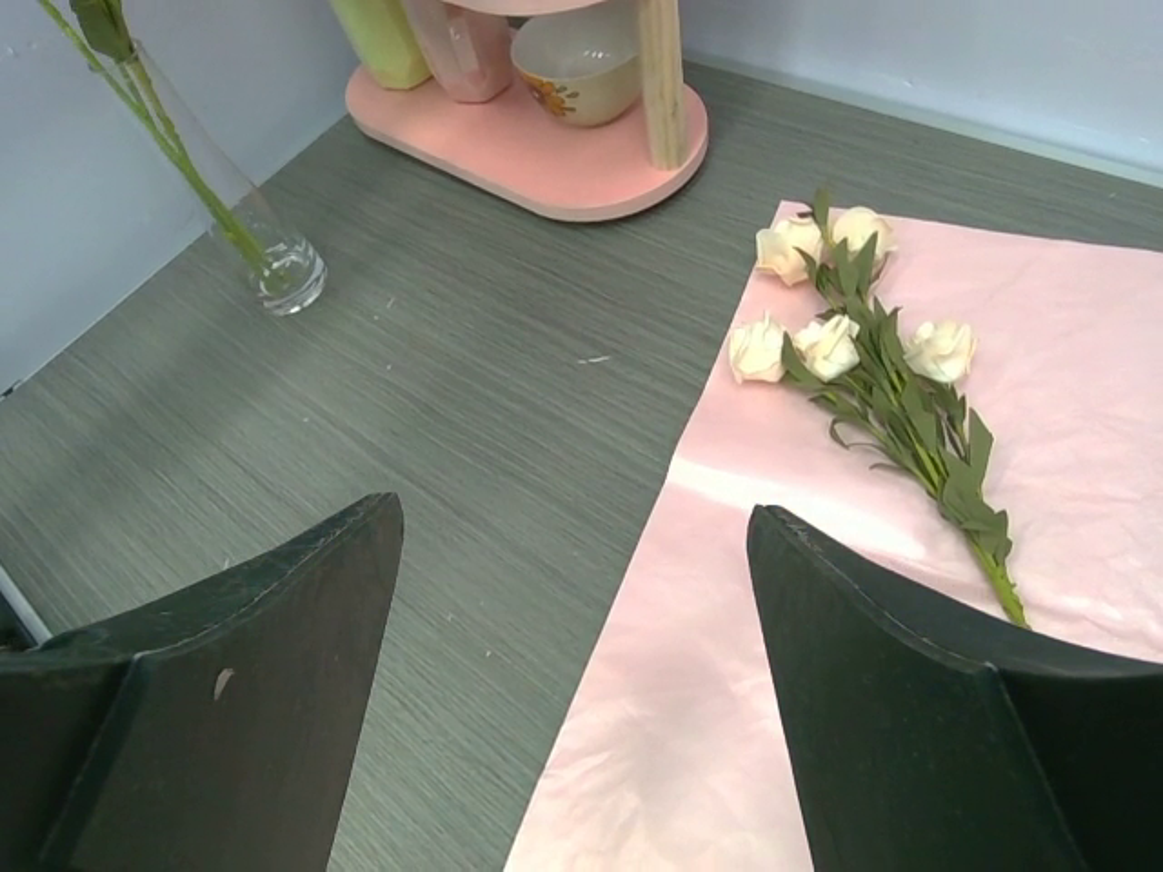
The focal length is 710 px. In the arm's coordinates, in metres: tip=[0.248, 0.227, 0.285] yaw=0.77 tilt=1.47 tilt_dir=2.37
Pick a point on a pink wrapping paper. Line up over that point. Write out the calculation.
Pink wrapping paper: at (667, 771)
Where the gripper would land: (679, 751)
Error right in the image ~ -0.006 m
Error up in the image ~ -0.009 m
Image right, in the arm's axes = (cos(yaw), sin(yaw)) = (cos(0.77), sin(0.77)) = (0.718, 0.696)
Image up, in the arm's axes = (-sin(yaw), cos(yaw)) = (-0.696, 0.718)
Move = error right * image right + error up * image up = -0.006 * (0.718, 0.696) + (-0.009) * (-0.696, 0.718) = (0.002, -0.011) m
Target = tip + move = (0.248, 0.227) + (0.002, -0.011) = (0.250, 0.216) m
Distance to move = sqrt(0.002**2 + (-0.011)**2) = 0.011 m
Already lined up (within 0.02 m)? 0.011 < 0.02, so yes
